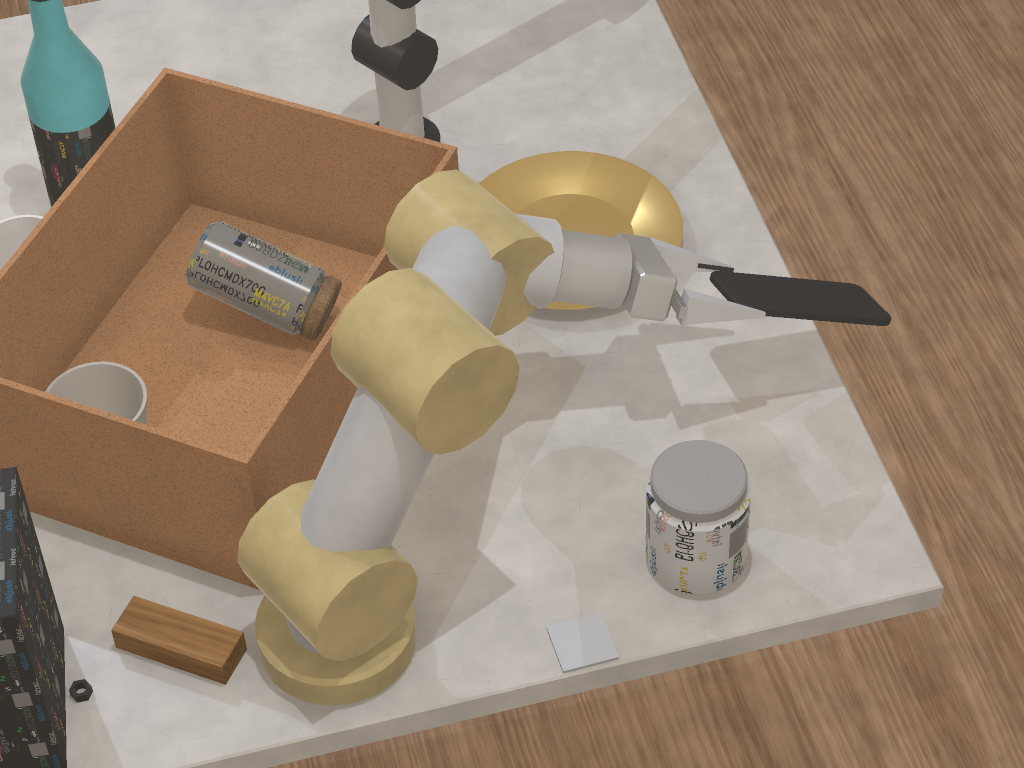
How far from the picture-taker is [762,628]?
1957 millimetres

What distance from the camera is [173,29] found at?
250.6cm

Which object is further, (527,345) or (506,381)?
(527,345)

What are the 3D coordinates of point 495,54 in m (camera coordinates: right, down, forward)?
(-0.017, -0.343, 2.460)

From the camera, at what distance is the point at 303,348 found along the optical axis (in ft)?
7.163

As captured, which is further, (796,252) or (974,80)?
(974,80)

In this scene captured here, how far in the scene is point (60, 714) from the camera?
1.890 meters

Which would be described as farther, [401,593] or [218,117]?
[218,117]

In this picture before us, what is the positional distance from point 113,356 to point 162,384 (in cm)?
6.1

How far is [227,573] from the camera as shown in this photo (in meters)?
2.003

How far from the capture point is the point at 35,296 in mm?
2085

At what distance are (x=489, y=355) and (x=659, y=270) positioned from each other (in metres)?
0.283

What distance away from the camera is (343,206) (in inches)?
87.70

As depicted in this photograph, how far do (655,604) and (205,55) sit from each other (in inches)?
33.48

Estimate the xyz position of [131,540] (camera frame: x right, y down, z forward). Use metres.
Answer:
(-0.327, 0.134, 2.031)

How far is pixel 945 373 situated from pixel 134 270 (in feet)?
5.012

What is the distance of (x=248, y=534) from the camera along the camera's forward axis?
1.877 metres
